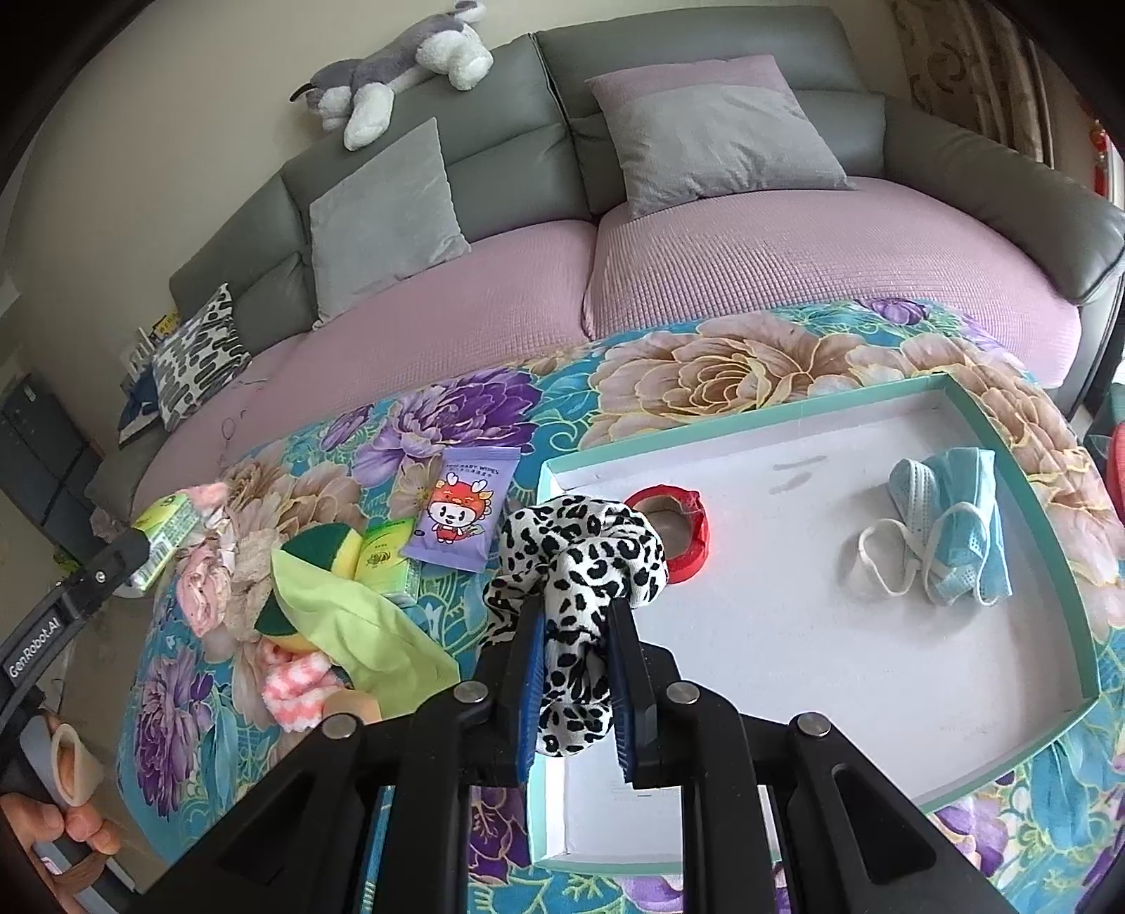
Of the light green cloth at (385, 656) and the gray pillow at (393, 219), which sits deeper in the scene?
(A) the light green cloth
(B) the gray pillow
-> (B)
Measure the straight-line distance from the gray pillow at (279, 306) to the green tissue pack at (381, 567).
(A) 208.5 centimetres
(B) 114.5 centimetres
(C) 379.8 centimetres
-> (B)
